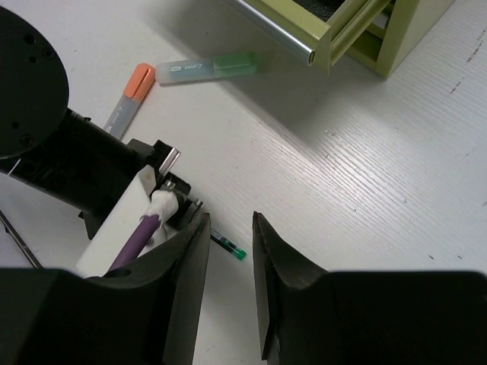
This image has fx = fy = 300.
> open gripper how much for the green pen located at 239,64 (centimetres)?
~2.1 cm
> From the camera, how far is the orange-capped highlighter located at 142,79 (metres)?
~0.340 m
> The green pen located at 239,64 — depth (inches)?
~12.3 in
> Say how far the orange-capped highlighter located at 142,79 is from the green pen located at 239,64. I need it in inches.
~4.5 in
